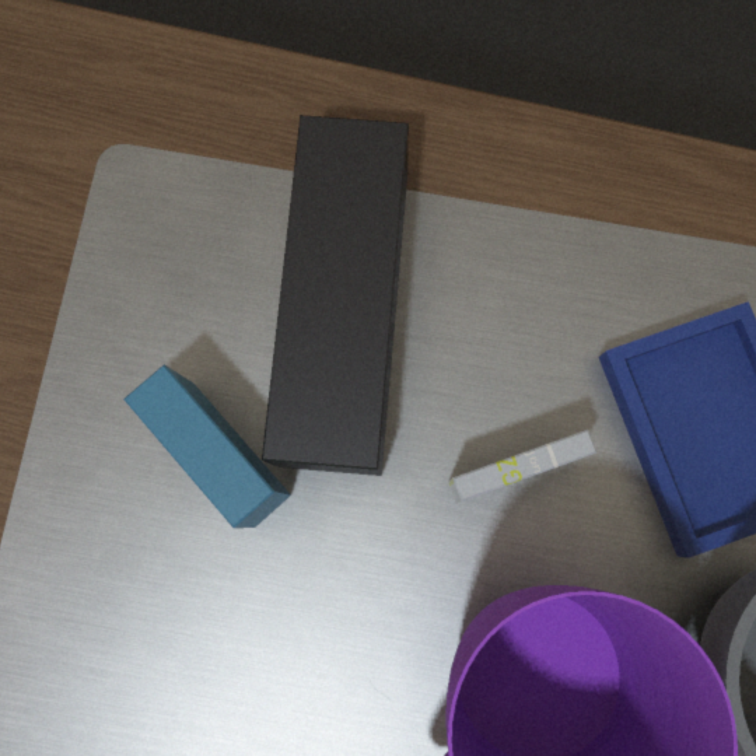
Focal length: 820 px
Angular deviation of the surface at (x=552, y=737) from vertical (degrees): 90
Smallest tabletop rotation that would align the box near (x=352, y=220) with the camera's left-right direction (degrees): 85
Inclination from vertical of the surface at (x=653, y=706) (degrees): 6
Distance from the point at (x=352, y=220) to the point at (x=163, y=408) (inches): 4.3
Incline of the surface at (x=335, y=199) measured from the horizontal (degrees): 0
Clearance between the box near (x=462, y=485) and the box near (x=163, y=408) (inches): 2.8
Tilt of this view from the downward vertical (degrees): 10
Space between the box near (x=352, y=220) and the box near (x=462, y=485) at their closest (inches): 1.2
